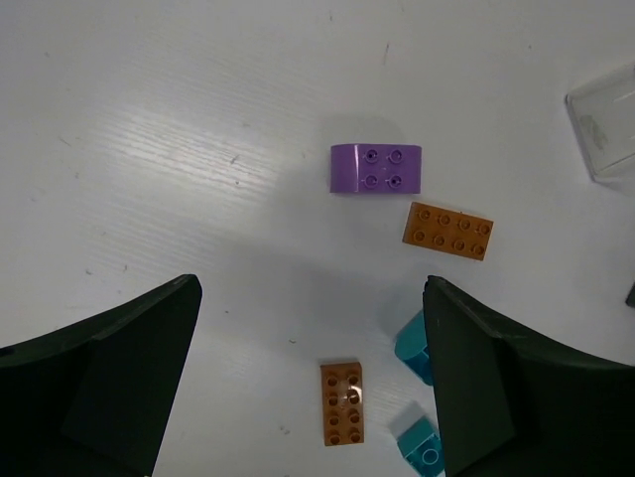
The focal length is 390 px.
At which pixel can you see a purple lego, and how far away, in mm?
(376, 170), 253 mm

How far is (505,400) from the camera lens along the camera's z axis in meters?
0.077

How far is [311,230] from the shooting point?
288 mm

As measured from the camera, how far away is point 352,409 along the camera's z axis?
0.980 ft

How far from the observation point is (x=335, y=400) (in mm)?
296

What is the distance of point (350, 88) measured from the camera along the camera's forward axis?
279 millimetres

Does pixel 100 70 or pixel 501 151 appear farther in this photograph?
pixel 501 151

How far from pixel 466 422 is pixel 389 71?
0.248 m

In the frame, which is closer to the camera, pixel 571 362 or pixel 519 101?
pixel 571 362

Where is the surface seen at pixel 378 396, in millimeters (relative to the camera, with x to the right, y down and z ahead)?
(48, 122, 308)

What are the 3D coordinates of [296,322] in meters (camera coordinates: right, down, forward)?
(-0.016, 0.061, 0.295)

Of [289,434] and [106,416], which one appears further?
[289,434]

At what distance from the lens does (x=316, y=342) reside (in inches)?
11.74

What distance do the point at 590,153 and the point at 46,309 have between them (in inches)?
16.77

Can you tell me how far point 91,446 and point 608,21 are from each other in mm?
398

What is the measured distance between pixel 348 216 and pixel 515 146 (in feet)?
0.456

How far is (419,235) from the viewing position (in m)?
0.288

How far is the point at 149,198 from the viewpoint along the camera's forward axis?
274 mm
